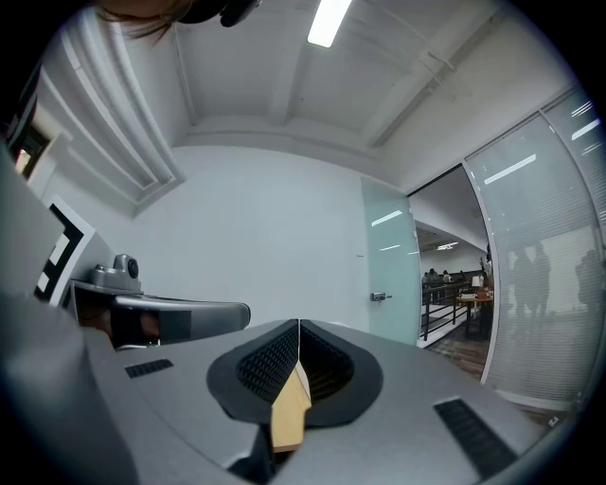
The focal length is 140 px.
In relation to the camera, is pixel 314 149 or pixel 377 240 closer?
pixel 377 240

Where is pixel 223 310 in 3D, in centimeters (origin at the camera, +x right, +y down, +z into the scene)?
(-6.2, 4.9, 10.2)

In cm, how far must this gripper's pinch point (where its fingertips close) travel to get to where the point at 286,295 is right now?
109.9

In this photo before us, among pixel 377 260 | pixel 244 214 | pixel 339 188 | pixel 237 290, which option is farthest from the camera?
pixel 339 188

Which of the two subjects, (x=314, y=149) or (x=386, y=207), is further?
(x=314, y=149)

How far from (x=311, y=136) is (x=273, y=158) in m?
0.856

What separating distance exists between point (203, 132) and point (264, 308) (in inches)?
87.59

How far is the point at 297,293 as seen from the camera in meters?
1.176

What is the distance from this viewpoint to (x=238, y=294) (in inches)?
41.34

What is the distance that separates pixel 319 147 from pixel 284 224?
1.383 m

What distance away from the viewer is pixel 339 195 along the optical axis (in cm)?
147.9

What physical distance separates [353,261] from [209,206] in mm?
1434

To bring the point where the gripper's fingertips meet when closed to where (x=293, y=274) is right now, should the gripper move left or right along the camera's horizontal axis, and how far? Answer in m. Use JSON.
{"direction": "left", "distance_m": 0.062}

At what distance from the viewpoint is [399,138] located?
1.720m

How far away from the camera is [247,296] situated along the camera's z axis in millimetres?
1065

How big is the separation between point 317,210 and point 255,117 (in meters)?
1.673

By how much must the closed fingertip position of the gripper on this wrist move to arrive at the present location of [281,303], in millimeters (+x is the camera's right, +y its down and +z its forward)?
(-152, 396, 1018)

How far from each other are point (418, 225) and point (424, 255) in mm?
1971

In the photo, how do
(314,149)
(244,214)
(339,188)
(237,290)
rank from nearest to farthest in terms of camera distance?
(237,290) < (244,214) < (339,188) < (314,149)

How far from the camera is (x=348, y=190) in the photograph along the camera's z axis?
153.2cm

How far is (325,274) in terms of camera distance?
50.02 inches

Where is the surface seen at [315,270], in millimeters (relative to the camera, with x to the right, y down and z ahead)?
(128, 193, 1254)

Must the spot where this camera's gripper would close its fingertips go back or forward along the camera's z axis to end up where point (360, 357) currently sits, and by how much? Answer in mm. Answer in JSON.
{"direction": "back", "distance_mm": 46}

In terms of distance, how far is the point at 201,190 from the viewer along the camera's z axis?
110.5cm

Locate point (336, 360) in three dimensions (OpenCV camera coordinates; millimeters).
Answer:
(20, 63, 68)

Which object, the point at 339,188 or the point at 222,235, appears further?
the point at 339,188

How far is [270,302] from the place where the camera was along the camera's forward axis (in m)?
1.103
